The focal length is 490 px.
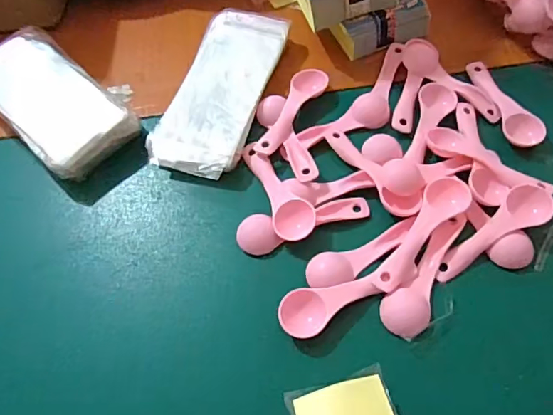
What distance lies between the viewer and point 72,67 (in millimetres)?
492

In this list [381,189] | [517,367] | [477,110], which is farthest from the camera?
[477,110]

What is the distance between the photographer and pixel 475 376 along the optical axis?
0.350m

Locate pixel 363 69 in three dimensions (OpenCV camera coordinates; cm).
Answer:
(9.2, -14.6, 49.8)

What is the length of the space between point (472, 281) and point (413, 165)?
10.7 centimetres

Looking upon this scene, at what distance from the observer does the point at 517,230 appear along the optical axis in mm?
379

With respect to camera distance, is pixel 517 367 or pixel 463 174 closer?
pixel 517 367

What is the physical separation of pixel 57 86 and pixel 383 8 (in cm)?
33.0

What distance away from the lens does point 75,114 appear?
0.456m

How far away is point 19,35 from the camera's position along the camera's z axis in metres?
0.509

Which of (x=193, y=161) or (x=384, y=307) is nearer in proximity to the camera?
(x=384, y=307)

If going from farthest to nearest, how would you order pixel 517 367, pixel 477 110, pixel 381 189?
pixel 477 110 > pixel 381 189 > pixel 517 367

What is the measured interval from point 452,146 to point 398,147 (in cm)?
4.8

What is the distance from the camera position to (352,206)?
41.6 cm

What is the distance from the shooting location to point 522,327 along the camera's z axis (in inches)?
14.03

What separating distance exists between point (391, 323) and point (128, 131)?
0.290m

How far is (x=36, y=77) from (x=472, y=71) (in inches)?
17.05

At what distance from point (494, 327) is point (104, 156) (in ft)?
1.186

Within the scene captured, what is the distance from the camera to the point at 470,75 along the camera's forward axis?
47.5cm

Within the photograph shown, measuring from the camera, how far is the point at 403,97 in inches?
18.22

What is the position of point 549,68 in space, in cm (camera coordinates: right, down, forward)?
(27.8, -14.1, 47.1)

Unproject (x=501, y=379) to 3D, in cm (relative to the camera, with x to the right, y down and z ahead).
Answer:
(16.0, 12.2, 34.6)
